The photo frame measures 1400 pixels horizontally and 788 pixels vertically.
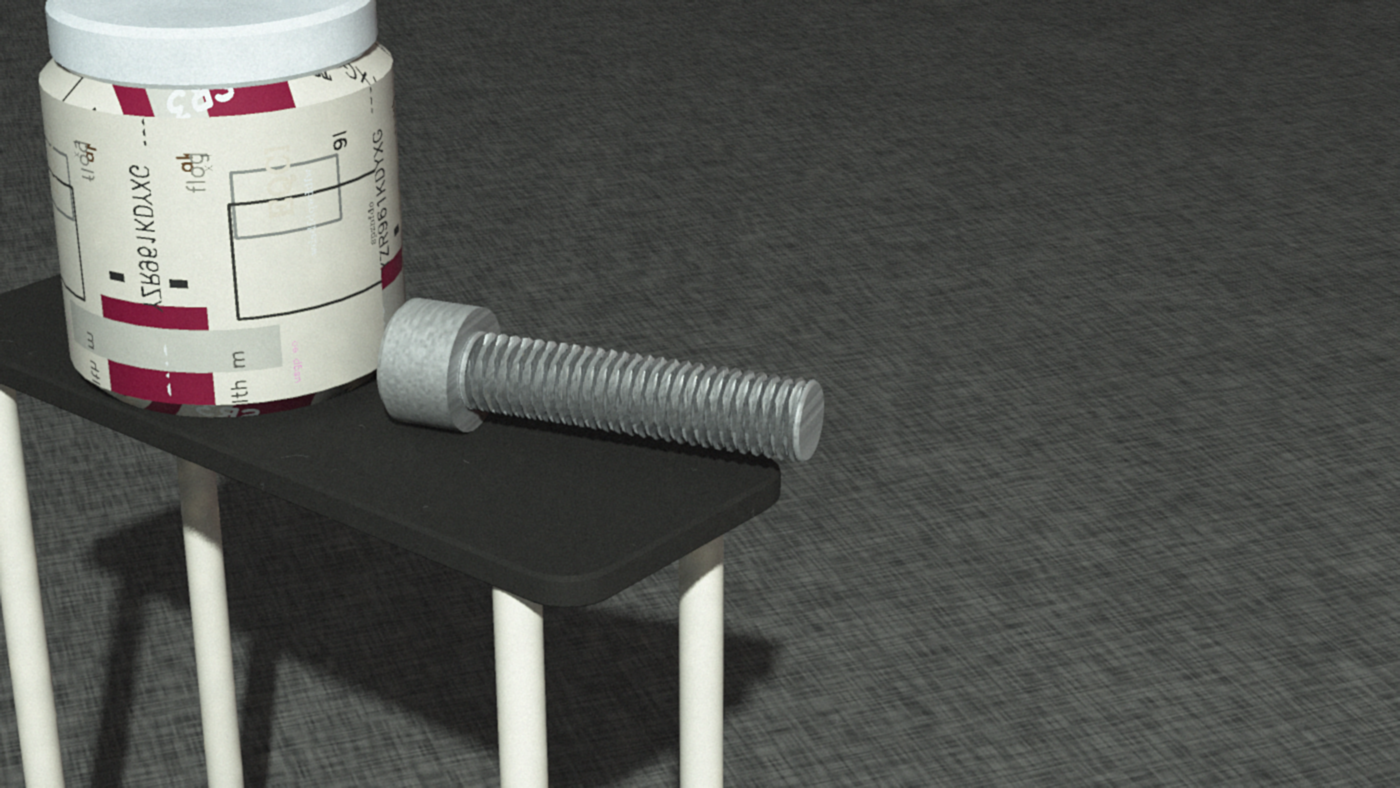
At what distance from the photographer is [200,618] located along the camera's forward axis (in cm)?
74.3

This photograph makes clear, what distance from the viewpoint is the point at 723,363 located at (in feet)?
4.021

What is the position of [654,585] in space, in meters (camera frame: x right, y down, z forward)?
(-0.019, 0.080, 1.007)

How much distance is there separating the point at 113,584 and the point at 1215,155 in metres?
0.813

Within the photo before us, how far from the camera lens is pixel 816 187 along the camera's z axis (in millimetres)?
1481

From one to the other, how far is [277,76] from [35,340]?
0.127 meters

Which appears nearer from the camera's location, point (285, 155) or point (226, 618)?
point (285, 155)

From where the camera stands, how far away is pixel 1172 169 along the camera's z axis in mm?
1511

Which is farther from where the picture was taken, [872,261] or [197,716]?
[872,261]

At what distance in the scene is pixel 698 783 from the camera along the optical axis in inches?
24.41

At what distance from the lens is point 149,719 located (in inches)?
35.81

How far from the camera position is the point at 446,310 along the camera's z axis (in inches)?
23.15

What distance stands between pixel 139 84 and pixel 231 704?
0.253 metres

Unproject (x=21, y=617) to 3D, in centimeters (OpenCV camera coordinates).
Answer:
(-19.2, 6.3, 68.5)

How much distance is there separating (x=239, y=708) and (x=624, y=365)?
39.7 cm

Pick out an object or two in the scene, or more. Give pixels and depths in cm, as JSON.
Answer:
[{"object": "bolt", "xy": [583, 387], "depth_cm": 57.4}]

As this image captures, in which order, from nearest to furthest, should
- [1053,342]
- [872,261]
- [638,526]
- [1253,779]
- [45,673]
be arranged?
[638,526] → [45,673] → [1253,779] → [1053,342] → [872,261]

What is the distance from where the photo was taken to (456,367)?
58.3 centimetres
